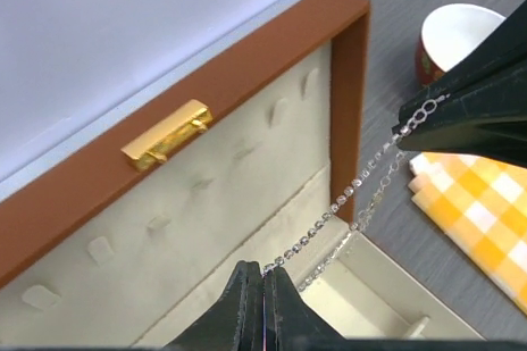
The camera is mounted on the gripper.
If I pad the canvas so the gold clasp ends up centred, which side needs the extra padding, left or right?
left

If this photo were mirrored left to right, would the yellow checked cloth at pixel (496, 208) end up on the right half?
no

